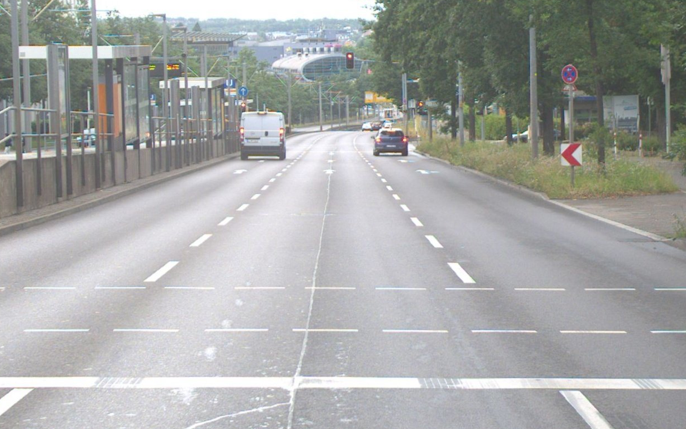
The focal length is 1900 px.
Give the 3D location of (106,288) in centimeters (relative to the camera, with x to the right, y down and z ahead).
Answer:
(-235, 73, 1895)

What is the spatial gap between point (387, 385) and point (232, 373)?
1.14 metres

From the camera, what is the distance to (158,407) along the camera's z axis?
10.7 m

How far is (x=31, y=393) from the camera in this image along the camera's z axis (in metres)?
11.3

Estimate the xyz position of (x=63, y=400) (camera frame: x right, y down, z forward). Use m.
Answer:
(-1.63, 1.08, 11.08)

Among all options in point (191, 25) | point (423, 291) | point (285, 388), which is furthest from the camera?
point (191, 25)

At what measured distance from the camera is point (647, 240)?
2761 centimetres

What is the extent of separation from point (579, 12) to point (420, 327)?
99.0ft

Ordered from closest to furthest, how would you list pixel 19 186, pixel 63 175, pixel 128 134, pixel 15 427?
pixel 15 427 < pixel 19 186 < pixel 63 175 < pixel 128 134

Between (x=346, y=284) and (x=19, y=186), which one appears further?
(x=19, y=186)

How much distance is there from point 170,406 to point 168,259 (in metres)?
12.6

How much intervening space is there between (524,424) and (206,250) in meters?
14.5

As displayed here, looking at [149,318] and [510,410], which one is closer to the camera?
[510,410]

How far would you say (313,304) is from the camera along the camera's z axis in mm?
17298

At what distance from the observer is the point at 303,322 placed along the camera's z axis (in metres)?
15.7

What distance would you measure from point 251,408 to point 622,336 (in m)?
4.96

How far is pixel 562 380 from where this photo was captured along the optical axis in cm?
1226

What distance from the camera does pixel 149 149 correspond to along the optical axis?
2065 inches

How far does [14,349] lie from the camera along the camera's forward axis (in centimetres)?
1374

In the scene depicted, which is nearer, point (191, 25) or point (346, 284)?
point (346, 284)

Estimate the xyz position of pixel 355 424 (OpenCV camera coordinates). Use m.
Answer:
(0.07, 1.12, 10.29)

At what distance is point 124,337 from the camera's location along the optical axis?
1452 cm

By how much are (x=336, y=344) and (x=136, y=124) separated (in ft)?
117
